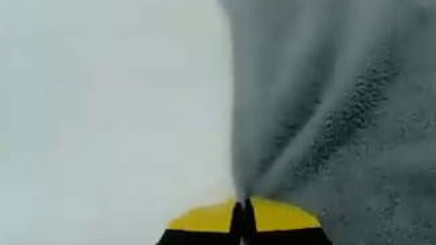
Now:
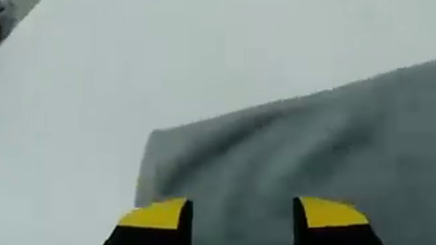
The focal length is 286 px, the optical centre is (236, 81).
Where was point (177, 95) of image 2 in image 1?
[55, 30]
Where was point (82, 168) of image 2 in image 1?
out of view
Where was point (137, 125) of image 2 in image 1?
[27, 62]
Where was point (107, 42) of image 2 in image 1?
[18, 6]
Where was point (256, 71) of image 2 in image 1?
out of view
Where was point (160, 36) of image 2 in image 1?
out of view
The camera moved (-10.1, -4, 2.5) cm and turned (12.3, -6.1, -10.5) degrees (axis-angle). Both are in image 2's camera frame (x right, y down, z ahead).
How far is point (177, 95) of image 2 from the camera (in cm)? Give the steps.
Same point in image 1: (55, 30)
Lens distortion: too large to triangulate
Depth by eye ≈ 25.6 cm
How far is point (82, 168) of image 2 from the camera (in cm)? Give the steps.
Same point in image 1: out of view, so can't triangulate
Depth by eye ≈ 20.1 cm
